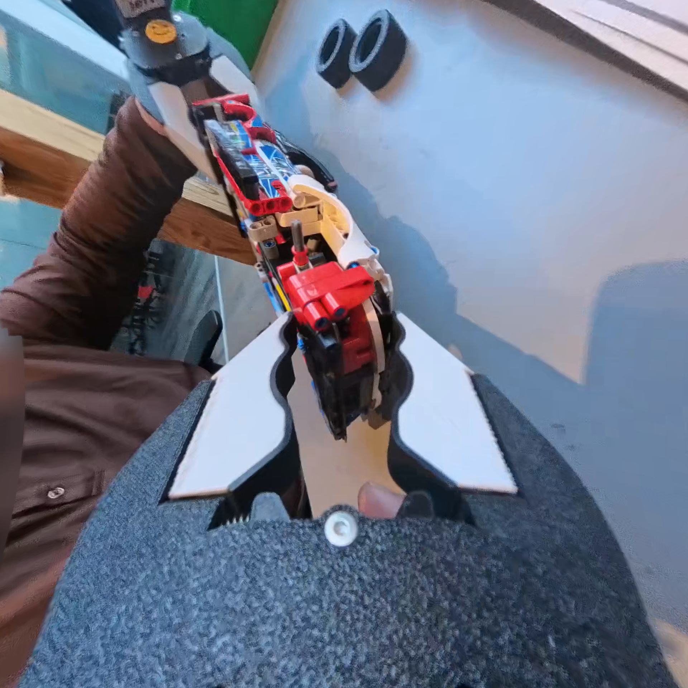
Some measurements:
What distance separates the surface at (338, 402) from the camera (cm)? ~14.4 centimetres
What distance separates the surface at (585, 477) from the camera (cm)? ~12.3 centimetres
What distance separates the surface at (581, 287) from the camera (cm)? ~13.0 centimetres
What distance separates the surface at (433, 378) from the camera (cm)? ~9.3 centimetres
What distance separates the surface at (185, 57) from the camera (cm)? ~26.1 centimetres
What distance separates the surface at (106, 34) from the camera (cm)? ~137.6 centimetres
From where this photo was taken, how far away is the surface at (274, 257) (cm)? ~17.1 centimetres
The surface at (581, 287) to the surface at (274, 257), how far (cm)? ~15.6 centimetres
